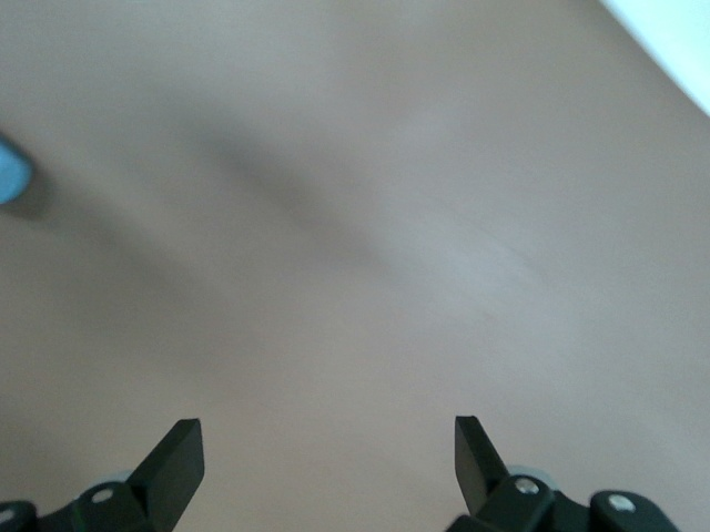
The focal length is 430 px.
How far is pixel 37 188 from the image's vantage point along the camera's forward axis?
1.418 feet

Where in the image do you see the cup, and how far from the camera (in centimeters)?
(9,171), 40.9 centimeters

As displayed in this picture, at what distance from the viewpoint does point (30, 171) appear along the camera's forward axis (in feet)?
1.404

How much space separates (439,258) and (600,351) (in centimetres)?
19.4

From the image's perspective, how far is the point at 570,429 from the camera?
1.495ft

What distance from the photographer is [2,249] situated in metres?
0.448

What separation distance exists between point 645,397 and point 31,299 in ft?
2.166

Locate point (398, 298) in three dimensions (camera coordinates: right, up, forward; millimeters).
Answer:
(42, -32, 439)

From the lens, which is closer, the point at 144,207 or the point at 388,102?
the point at 388,102

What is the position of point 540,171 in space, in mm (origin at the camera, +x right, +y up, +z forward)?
(175, 93, 409)

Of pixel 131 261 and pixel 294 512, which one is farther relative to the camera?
pixel 294 512

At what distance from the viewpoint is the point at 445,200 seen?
0.419 metres

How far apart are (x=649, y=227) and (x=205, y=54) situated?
0.458 meters

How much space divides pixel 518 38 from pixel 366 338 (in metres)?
0.321

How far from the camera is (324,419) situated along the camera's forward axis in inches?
18.42

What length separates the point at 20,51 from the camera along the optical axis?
413 millimetres

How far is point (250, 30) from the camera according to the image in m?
0.398

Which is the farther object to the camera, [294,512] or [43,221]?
[294,512]
